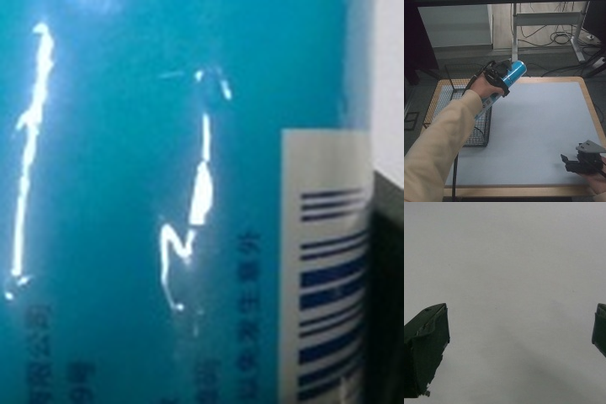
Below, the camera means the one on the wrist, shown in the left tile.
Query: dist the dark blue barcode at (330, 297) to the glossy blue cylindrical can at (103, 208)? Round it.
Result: 3 centimetres.
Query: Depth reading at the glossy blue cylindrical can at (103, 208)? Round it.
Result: 6 centimetres.
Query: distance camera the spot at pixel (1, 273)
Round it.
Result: 6 centimetres.
